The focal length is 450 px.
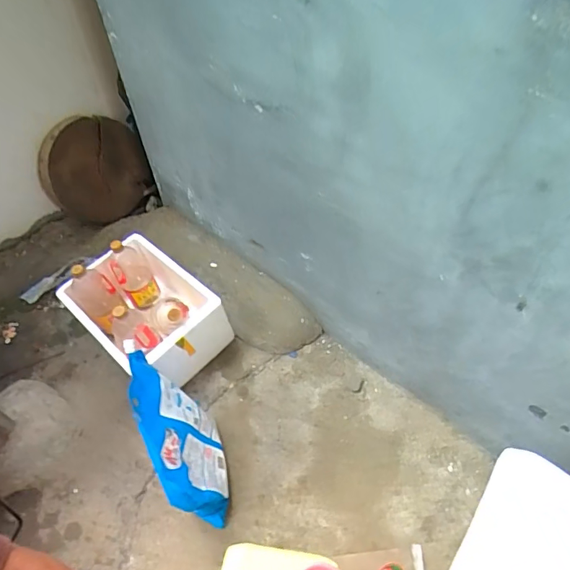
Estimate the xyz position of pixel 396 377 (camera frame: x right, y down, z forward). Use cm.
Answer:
(31.6, 26.3, 129.2)

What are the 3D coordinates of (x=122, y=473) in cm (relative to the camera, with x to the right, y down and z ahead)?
(-44.9, 51.9, 125.5)

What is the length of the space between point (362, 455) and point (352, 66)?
0.94 m

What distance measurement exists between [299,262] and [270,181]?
0.24 metres

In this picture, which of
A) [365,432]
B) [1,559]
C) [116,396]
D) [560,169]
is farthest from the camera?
[116,396]

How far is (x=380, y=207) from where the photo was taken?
0.95 metres

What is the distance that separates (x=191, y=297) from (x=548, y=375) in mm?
1026

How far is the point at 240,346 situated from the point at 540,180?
38.84 inches

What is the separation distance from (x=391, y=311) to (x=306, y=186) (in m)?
0.37

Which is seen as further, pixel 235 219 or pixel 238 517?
pixel 235 219

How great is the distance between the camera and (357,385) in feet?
4.35

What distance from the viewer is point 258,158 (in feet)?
4.07

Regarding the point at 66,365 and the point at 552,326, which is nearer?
the point at 552,326

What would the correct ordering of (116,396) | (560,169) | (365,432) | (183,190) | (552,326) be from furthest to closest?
1. (183,190)
2. (116,396)
3. (365,432)
4. (552,326)
5. (560,169)

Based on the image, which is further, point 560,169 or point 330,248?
point 330,248

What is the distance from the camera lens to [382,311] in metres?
1.14

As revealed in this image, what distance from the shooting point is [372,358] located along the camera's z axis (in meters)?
1.32

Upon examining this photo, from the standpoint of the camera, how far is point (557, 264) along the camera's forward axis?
2.387 ft

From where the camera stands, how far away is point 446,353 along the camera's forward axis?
1.07m

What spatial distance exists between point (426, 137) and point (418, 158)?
1.74 inches

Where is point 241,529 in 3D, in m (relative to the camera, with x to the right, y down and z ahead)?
(-0.108, 0.614, 1.141)

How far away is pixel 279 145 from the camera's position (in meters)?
1.10

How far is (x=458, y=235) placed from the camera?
83.0 centimetres
